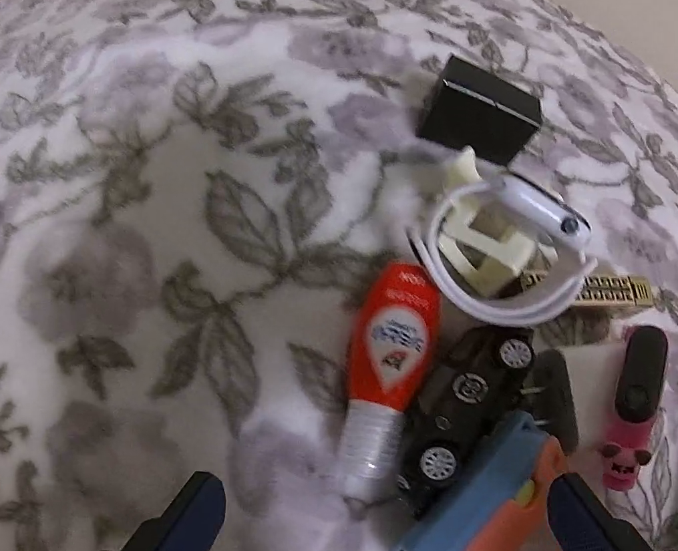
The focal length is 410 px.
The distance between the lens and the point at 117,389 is 5 inches.
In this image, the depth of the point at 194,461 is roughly 5 inches.
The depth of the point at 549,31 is 11 inches.
